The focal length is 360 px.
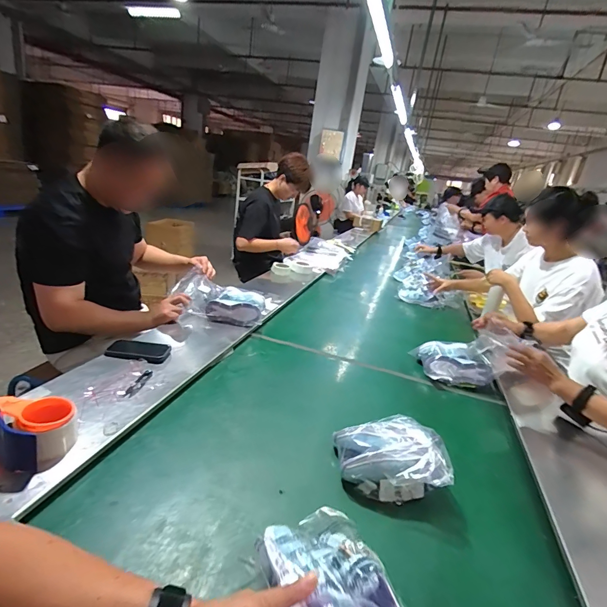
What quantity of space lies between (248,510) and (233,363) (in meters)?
0.481

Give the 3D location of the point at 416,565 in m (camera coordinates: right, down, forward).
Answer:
(0.176, 0.407, 0.566)

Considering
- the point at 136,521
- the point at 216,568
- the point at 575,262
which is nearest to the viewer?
the point at 216,568

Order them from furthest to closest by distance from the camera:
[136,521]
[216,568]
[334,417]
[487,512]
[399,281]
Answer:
[399,281]
[334,417]
[487,512]
[136,521]
[216,568]

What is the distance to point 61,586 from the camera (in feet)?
1.032

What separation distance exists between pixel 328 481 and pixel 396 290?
4.546 feet

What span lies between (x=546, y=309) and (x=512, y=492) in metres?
1.014

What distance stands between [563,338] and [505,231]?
50.88 inches

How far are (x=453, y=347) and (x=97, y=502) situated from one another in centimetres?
104.2

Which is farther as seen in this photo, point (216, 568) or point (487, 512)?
point (487, 512)

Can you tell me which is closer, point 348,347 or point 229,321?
point 229,321

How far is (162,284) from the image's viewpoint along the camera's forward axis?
2194mm

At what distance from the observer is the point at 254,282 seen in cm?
174.9

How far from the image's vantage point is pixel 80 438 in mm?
669

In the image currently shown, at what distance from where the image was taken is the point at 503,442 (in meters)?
0.871

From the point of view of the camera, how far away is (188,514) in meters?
0.583

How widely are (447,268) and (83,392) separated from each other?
227.8 centimetres

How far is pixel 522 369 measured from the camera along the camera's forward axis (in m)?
0.969

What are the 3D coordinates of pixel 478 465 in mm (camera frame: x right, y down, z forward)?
(388, 360, 807)

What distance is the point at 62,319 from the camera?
1032mm

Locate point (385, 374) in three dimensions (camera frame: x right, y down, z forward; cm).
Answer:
(24.8, 21.5, 110.6)

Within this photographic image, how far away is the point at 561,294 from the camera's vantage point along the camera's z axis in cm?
146.7

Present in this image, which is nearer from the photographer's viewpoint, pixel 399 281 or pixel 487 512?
pixel 487 512
